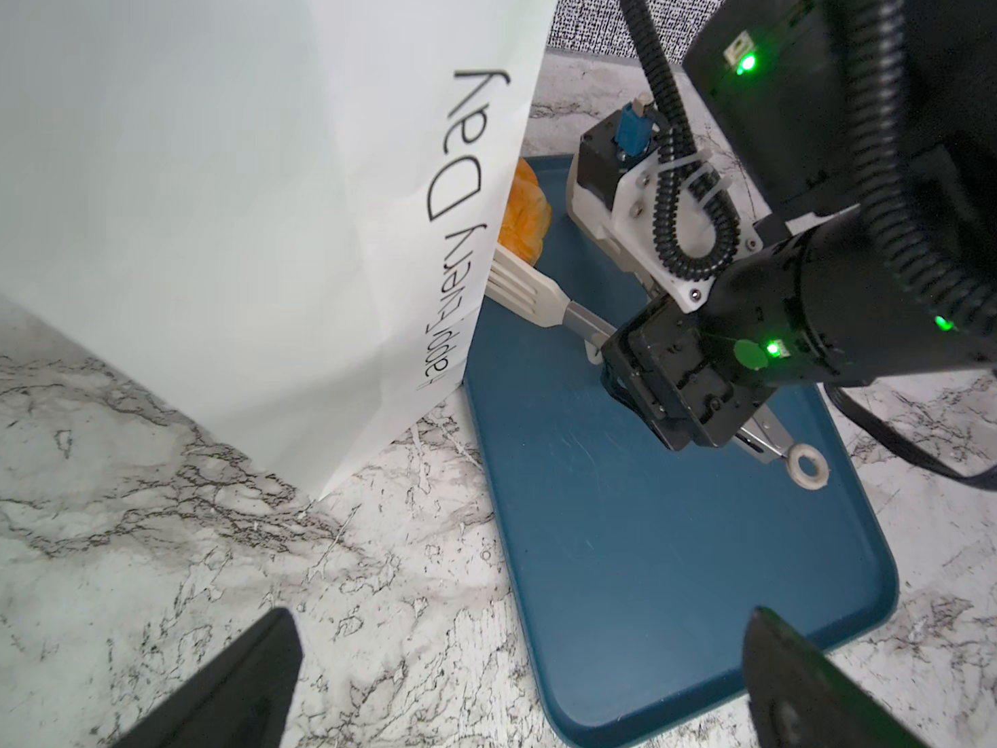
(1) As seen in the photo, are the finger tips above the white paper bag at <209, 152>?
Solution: No.
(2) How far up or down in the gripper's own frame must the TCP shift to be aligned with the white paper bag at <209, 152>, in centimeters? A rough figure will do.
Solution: 8 centimeters up.
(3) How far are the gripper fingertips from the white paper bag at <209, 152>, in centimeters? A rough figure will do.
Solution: 10 centimeters.
